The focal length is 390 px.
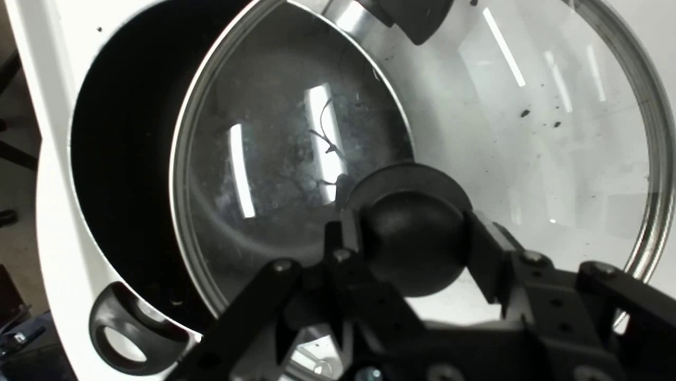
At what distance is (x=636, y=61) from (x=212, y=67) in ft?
0.681

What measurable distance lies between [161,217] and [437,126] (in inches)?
10.27

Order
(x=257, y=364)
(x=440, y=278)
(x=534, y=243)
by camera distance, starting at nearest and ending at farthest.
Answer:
(x=257, y=364) → (x=440, y=278) → (x=534, y=243)

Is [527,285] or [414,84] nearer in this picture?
[527,285]

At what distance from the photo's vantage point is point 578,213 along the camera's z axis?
318 millimetres

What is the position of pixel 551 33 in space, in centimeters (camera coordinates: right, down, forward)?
(15.4, -11.5, 28.3)

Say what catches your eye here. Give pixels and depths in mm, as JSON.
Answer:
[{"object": "dark knob", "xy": [414, 244], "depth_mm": 155}]

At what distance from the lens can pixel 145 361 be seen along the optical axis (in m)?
0.317

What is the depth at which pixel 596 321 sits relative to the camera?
11.6cm

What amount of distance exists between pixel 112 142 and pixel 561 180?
361 mm

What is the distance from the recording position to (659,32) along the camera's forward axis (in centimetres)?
27.0

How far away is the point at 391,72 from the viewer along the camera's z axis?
314 millimetres

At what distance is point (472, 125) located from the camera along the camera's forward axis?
0.314 metres

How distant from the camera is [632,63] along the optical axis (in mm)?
181

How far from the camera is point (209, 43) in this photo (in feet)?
1.016

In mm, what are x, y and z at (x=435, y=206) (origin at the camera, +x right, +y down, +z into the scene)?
(38, 6, 156)

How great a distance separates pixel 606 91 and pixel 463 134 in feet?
0.343
